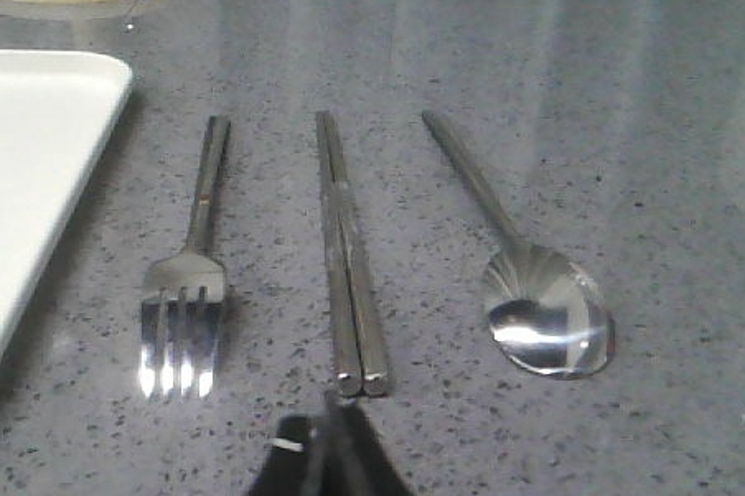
Does the gripper overshoot the fork located at <187, 284> with its fingertips when it advances 5cm in its pointing direction? Yes or no? no
As pictured, are the gripper fingers to the left or the right of the fork located at <187, 284>? right
Moving the spoon located at <544, 308> toward the fork located at <187, 284>: is that a move to the left or to the right in this view? left
